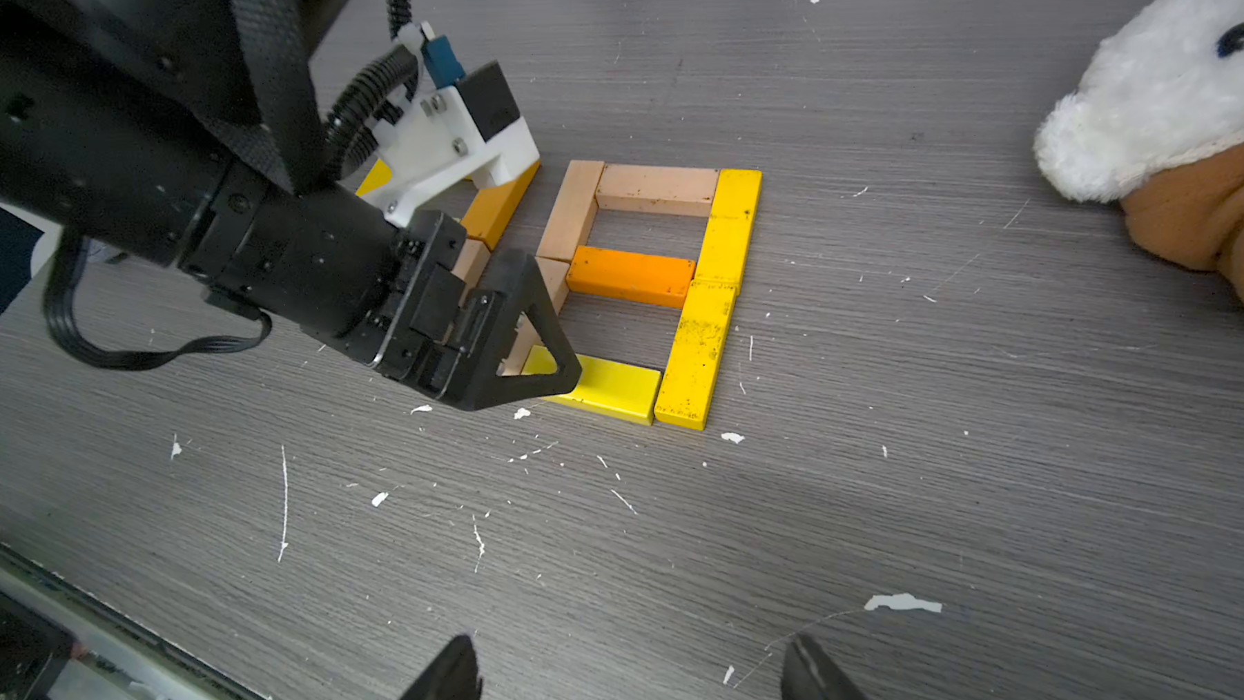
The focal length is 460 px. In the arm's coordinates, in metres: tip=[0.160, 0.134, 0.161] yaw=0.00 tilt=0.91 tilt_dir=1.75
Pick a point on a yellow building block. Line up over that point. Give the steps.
Yellow building block: at (494, 206)
Going straight down, the gripper lands at: (711, 635)
Error right in the picture ≈ -0.149 m
Error up in the picture ≈ 0.274 m
Picture right, in the arm's axes = (cos(yaw), sin(yaw)) = (cos(0.00), sin(0.00)) = (1.000, 0.000)
Picture up, in the arm's axes = (-sin(yaw), cos(yaw)) = (0.000, 1.000)
Move = error right * picture right + error up * picture up = -0.149 * (1.000, 0.000) + 0.274 * (0.000, 1.000) = (-0.149, 0.274) m
New position = tip + move = (0.160, 0.134) + (-0.149, 0.274) = (0.011, 0.408) m
Length of the move = sqrt((-0.149)^2 + 0.274^2) = 0.312 m
Lined up already (within 0.02 m)? 0.312 >= 0.02, so no
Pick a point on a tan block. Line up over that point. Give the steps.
Tan block: at (674, 191)
Going straight down, the gripper lands at: (711, 635)
Error right in the picture ≈ -0.011 m
Error up in the picture ≈ 0.260 m
Picture right, in the arm's axes = (cos(yaw), sin(yaw)) = (cos(0.00), sin(0.00)) = (1.000, 0.000)
Picture up, in the arm's axes = (-sin(yaw), cos(yaw)) = (0.000, 1.000)
Move = error right * picture right + error up * picture up = -0.011 * (1.000, 0.000) + 0.260 * (0.000, 1.000) = (-0.011, 0.260) m
New position = tip + move = (0.160, 0.134) + (-0.011, 0.260) = (0.149, 0.394) m
Length of the move = sqrt((-0.011)^2 + 0.260^2) = 0.260 m
Lined up already (within 0.02 m)? 0.260 >= 0.02, so no
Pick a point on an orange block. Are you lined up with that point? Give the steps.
Orange block: at (618, 275)
Going straight down, the gripper lands at: (711, 635)
Error right in the picture ≈ -0.049 m
Error up in the picture ≈ 0.201 m
Picture right, in the arm's axes = (cos(yaw), sin(yaw)) = (cos(0.00), sin(0.00)) = (1.000, 0.000)
Picture up, in the arm's axes = (-sin(yaw), cos(yaw)) = (0.000, 1.000)
Move = error right * picture right + error up * picture up = -0.049 * (1.000, 0.000) + 0.201 * (0.000, 1.000) = (-0.049, 0.201) m
New position = tip + move = (0.160, 0.134) + (-0.049, 0.201) = (0.111, 0.335) m
Length of the move = sqrt((-0.049)^2 + 0.201^2) = 0.207 m
Lined up (within 0.02 m)? 0.207 >= 0.02, so no
